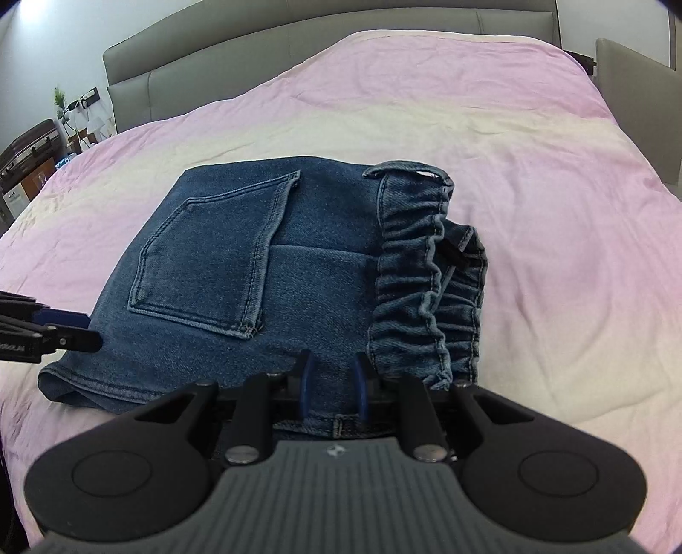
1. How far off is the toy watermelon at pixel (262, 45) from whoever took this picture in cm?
I can't see the toy watermelon here.
2. Where in the image can you see a grey padded headboard?
(299, 47)
